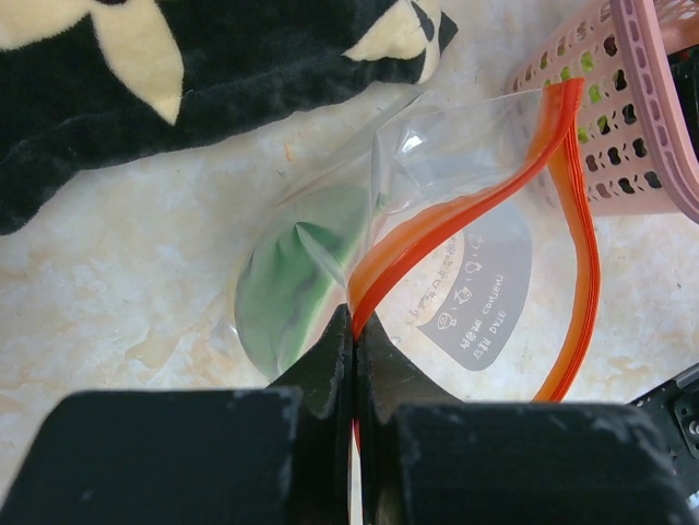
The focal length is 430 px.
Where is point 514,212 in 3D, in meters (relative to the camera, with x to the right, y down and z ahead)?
(0.152, -0.048, 0.406)

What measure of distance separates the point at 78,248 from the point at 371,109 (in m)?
0.267

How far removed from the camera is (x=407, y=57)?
0.314 m

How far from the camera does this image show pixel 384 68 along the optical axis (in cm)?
31.8

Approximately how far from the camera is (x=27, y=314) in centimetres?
32.2

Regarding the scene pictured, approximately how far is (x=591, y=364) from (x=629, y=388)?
53 millimetres

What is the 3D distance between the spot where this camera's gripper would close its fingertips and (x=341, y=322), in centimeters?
2.2

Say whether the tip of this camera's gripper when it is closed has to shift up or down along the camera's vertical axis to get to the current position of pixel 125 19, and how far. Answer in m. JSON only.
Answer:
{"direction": "up", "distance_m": 0.143}

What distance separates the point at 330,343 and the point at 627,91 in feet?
0.864

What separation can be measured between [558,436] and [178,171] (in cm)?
36.2

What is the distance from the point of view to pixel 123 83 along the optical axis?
24.2 centimetres

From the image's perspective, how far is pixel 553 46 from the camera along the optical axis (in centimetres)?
32.9

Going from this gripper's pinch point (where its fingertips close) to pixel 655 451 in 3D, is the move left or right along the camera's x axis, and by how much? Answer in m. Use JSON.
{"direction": "right", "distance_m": 0.022}

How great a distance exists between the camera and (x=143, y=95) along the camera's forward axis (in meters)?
0.256

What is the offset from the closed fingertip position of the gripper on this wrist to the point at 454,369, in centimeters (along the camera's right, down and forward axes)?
(9.1, 7.8, 24.4)

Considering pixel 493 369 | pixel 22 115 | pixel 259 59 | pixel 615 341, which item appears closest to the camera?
pixel 22 115

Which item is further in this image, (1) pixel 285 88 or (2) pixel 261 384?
(2) pixel 261 384

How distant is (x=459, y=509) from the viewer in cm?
2.9

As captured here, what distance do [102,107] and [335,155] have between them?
0.591 ft

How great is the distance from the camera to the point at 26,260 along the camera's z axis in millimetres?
322

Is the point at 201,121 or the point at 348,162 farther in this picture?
the point at 348,162

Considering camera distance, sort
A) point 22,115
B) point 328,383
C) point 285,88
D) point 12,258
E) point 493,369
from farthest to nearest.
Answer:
1. point 493,369
2. point 12,258
3. point 285,88
4. point 22,115
5. point 328,383

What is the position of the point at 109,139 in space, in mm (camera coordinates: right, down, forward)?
(-154, -78, 265)

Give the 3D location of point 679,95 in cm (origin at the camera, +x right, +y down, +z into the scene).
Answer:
(23.9, -12.3, 31.1)

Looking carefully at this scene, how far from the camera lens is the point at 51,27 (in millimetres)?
201

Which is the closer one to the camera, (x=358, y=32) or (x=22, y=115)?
(x=22, y=115)

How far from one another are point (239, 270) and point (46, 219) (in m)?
0.150
